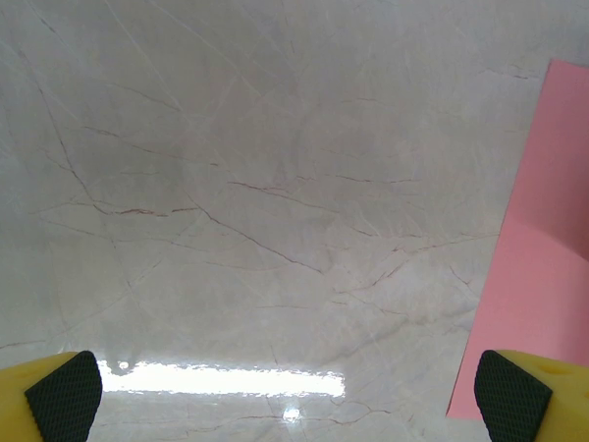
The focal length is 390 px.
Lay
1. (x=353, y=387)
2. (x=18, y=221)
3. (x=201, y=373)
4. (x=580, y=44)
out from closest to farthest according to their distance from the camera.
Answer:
1. (x=18, y=221)
2. (x=201, y=373)
3. (x=353, y=387)
4. (x=580, y=44)

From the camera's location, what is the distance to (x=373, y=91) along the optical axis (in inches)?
6.59

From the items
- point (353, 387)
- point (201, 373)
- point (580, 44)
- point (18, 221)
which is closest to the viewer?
point (18, 221)

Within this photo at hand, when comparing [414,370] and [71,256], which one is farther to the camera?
[414,370]

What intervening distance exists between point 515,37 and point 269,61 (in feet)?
0.43

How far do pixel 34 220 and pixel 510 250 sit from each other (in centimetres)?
22.0

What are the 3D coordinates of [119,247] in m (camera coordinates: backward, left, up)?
(-0.136, 0.063, -0.009)

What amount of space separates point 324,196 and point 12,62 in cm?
11.9

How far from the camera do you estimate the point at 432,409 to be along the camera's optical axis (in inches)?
7.91

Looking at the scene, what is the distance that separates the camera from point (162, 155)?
13.9 cm

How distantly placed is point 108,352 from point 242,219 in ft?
0.23

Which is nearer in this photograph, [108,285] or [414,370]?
[108,285]

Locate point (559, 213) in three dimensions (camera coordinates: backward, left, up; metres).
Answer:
(-0.219, -0.149, 0.004)

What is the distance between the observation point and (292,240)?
0.528 ft

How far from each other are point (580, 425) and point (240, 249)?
115 millimetres

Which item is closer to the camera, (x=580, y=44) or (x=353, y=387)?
(x=353, y=387)

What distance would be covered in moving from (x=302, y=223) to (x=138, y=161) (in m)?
0.07

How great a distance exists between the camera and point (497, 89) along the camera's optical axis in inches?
7.59

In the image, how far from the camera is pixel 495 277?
0.678ft

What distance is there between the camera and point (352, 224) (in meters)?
0.17

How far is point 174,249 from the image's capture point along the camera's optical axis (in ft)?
0.47

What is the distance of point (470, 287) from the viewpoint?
201 millimetres

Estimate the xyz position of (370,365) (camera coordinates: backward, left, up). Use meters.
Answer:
(-0.183, -0.036, -0.069)
